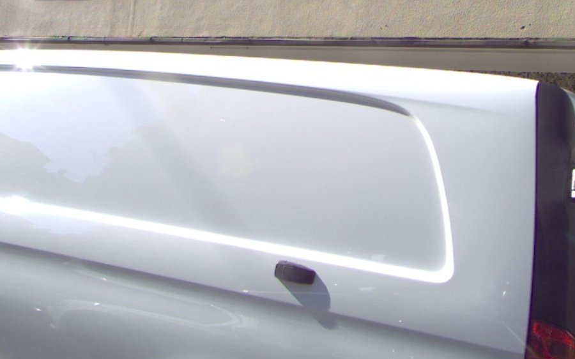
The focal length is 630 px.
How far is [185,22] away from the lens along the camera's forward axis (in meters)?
10.3

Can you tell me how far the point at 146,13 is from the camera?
10.8 m

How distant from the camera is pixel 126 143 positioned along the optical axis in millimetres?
2328

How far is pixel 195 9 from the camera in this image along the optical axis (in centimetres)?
1028

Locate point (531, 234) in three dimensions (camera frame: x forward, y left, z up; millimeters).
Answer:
(1560, -610, -133)

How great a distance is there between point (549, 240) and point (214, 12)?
919 cm

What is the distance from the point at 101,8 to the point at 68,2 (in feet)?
3.15

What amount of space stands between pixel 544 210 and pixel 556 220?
68 mm

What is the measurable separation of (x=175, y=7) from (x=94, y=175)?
8681 millimetres

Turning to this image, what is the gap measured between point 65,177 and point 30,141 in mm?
290

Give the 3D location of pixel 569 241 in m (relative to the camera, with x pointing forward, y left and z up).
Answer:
(1.52, -0.69, -0.15)

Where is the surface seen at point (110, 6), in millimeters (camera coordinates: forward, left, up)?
(11377, 3164, 2999)

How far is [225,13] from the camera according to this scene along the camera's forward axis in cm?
991

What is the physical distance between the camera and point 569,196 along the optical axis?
4.94 feet

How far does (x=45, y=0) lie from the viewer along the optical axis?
40.5ft

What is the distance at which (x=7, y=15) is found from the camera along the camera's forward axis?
13.0 meters

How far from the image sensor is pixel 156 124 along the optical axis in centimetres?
229
